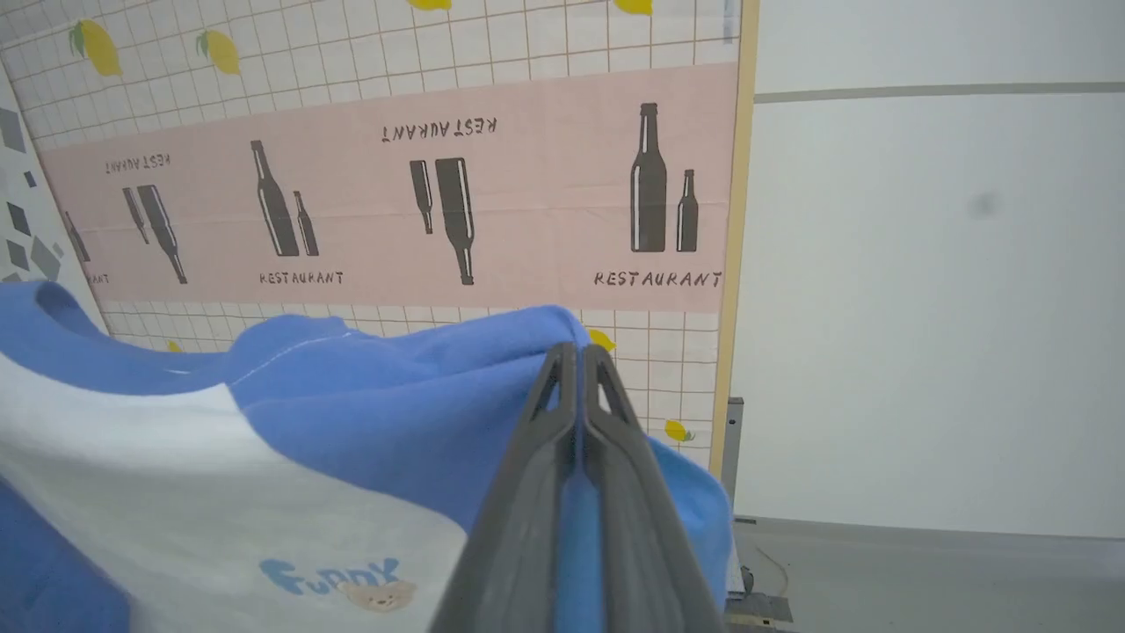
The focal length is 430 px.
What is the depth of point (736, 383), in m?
0.833
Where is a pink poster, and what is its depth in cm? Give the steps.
Location: (521, 194)
Edges: (389, 98), (389, 303)
Apparent size = 303 - 98 = 205 px
True size ~ 31.4 cm
Distance = focal length * true size / apparent size = 430 * 31.4 / 205 = 65.9 cm
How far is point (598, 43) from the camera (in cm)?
53.6
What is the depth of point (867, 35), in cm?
61.1
